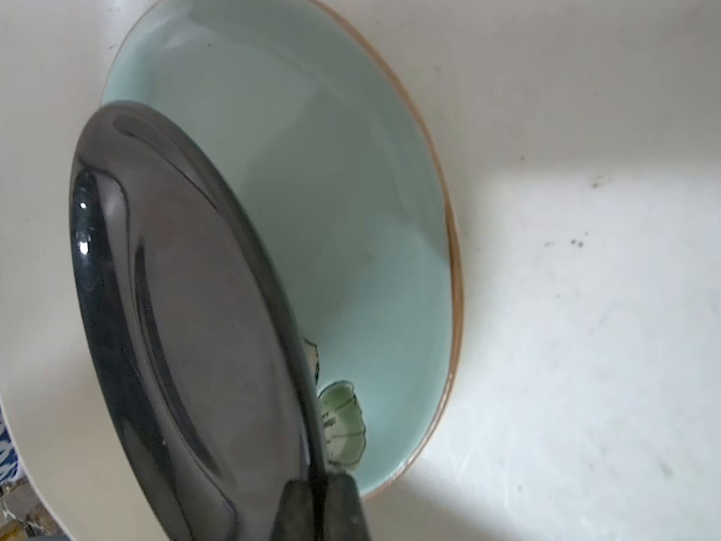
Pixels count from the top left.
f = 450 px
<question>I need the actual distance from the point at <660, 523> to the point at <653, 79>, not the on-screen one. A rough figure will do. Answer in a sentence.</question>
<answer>I'd say 11 cm.</answer>
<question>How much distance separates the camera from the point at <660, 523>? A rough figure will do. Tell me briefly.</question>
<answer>Around 13 cm.</answer>
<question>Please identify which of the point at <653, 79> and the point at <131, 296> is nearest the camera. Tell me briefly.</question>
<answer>the point at <653, 79></answer>
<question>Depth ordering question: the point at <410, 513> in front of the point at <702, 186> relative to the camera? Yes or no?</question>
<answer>no</answer>
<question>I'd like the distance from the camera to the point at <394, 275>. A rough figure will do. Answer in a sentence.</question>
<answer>Its depth is about 13 cm.</answer>
